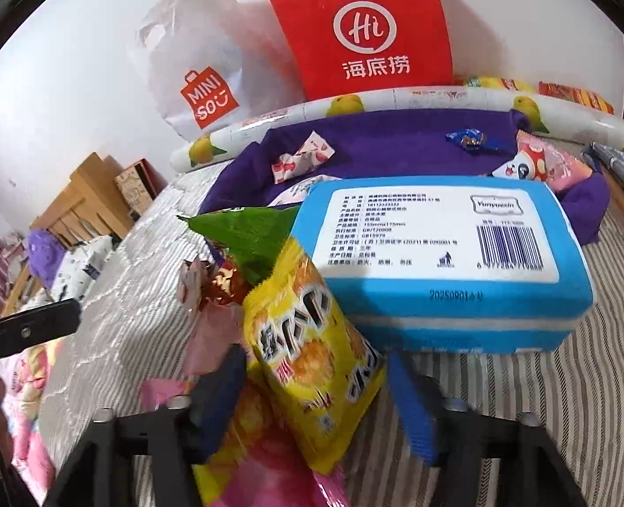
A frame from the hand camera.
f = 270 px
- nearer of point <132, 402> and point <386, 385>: point <386, 385>
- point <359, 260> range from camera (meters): 0.117
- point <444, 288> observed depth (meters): 0.097
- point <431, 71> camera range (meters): 0.293
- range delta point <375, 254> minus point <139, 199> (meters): -0.616
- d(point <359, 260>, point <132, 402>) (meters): 0.206
